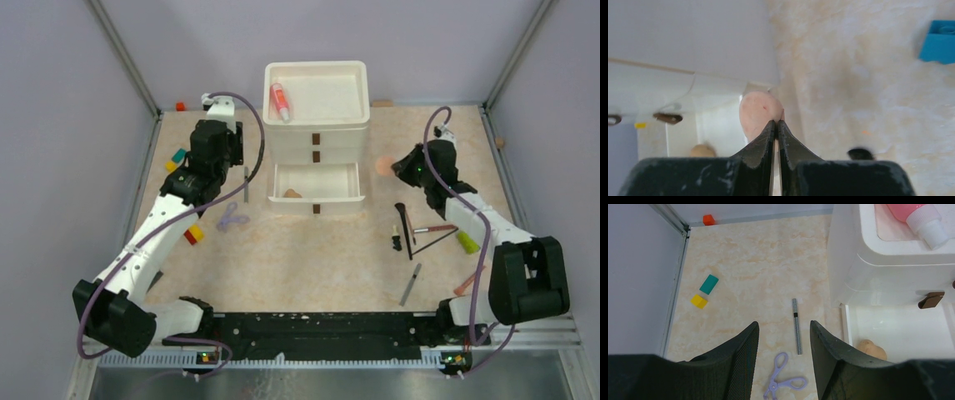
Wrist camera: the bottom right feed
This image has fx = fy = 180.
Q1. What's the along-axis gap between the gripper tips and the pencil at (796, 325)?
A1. 14.0cm.

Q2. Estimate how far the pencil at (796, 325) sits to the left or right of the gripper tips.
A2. 2.7cm to the right.

